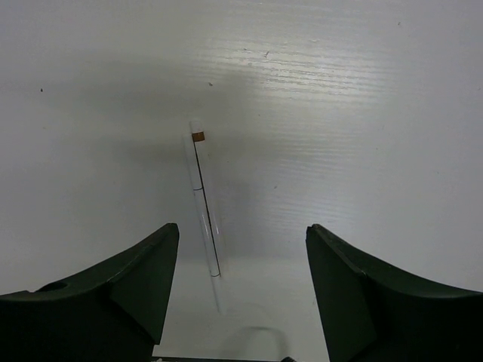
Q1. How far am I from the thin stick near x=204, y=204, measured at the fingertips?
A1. 7.7cm

